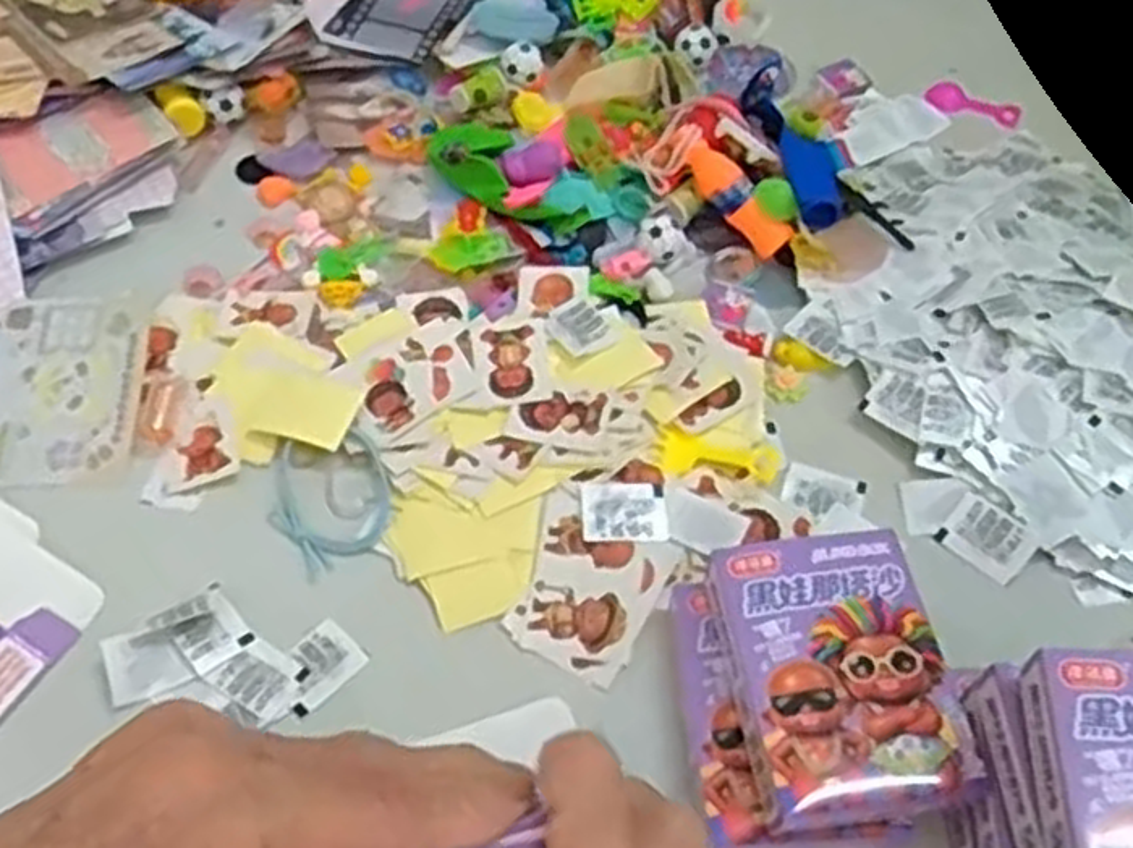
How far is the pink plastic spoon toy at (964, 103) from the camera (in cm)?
57.9
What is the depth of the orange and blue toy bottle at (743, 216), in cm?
50.7
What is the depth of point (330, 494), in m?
0.430
